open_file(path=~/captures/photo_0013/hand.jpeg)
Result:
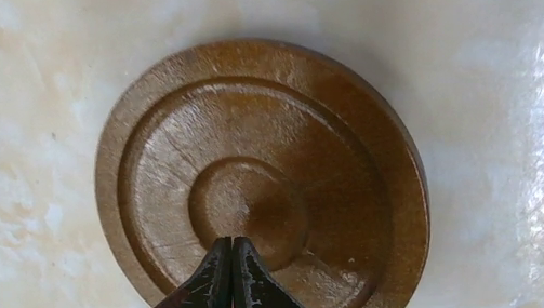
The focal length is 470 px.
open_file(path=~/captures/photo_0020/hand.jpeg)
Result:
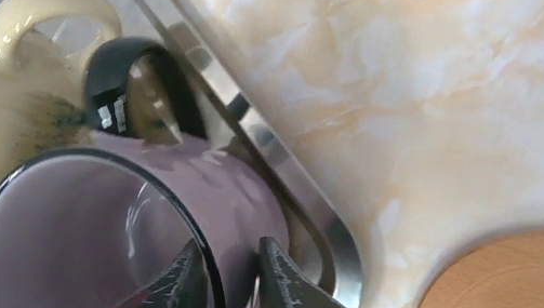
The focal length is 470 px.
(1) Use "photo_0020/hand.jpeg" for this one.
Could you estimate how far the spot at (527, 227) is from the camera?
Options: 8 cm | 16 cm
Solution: 16 cm
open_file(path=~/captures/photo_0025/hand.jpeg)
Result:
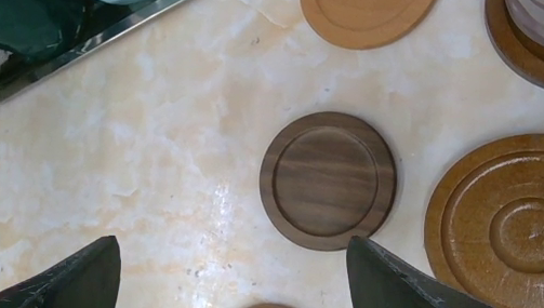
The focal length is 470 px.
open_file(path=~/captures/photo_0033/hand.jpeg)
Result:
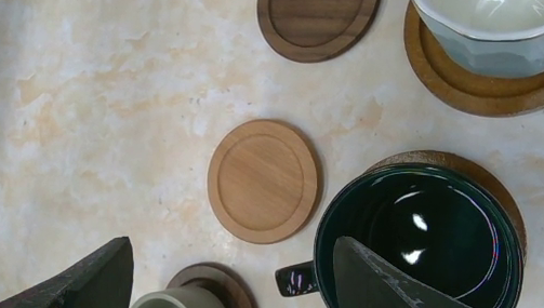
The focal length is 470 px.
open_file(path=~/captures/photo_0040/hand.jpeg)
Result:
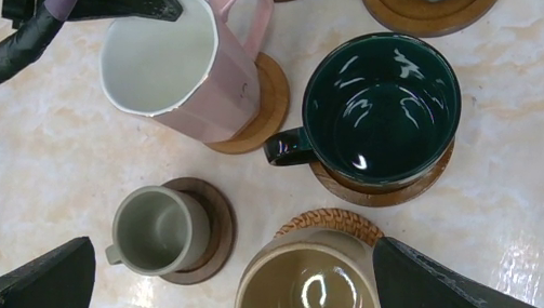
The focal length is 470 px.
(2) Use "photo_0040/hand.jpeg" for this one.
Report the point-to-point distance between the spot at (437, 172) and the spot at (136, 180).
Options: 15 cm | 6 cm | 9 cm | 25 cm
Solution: 25 cm
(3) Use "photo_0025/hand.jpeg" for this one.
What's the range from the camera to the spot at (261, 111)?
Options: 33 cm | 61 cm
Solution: 33 cm
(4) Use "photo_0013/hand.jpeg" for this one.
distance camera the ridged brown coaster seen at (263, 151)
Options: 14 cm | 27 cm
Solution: 14 cm
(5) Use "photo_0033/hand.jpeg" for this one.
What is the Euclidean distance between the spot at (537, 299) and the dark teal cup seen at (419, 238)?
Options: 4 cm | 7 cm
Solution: 7 cm
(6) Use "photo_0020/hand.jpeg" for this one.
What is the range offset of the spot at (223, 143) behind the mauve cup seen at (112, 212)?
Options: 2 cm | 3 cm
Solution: 3 cm
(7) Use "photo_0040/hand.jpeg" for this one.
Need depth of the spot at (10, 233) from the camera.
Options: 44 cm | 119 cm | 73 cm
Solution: 44 cm
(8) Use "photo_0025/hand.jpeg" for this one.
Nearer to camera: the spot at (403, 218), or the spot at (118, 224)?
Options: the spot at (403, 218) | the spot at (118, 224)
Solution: the spot at (403, 218)
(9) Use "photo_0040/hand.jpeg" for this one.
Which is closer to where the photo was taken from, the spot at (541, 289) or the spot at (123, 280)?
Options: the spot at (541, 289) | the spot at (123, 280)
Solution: the spot at (541, 289)
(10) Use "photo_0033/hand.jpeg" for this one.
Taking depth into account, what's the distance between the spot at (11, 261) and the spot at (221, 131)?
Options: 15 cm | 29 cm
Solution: 29 cm
